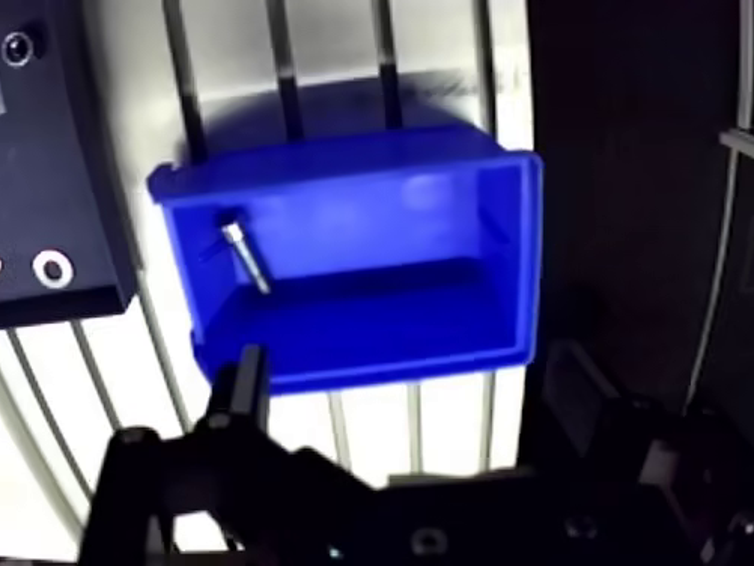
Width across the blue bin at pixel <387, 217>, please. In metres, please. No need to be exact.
Roughly 0.11 metres
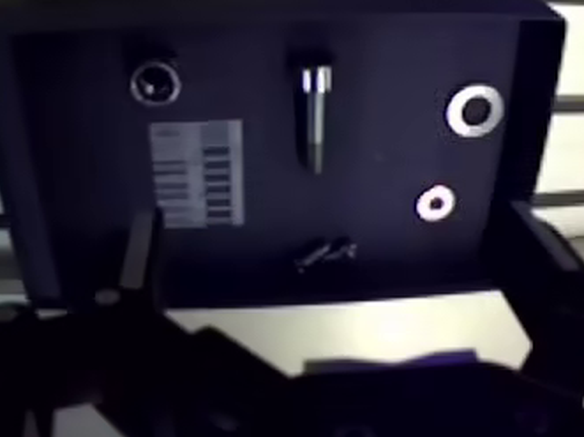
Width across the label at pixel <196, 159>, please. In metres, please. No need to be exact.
Roughly 0.04 metres
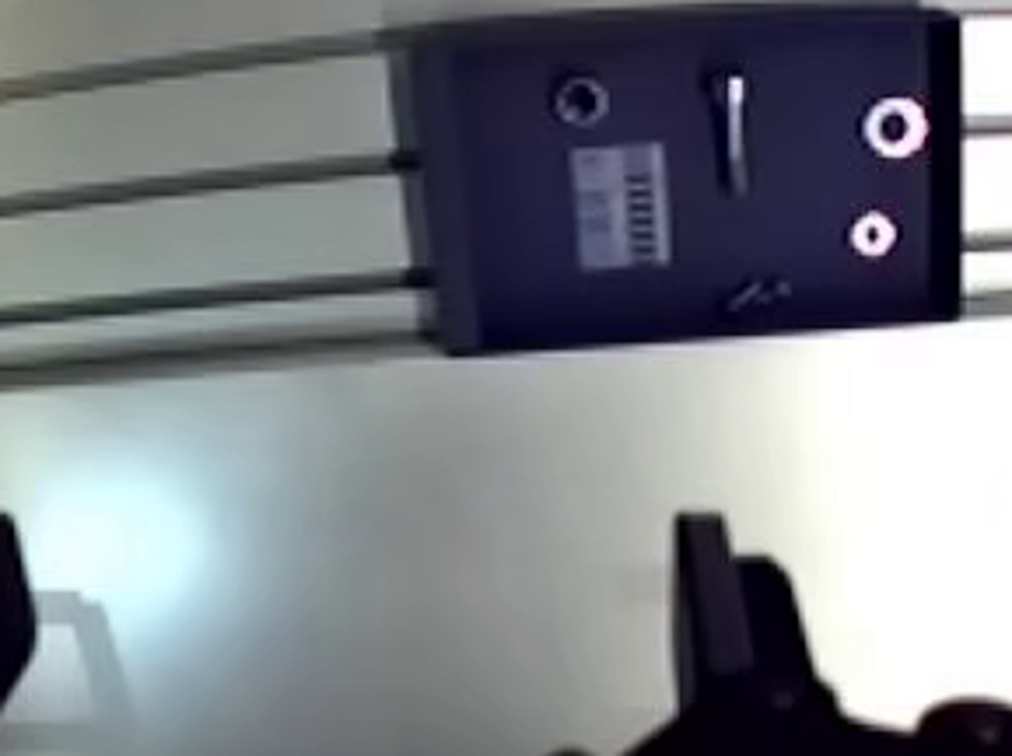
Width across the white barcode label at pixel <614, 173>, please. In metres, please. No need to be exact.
Roughly 0.04 metres
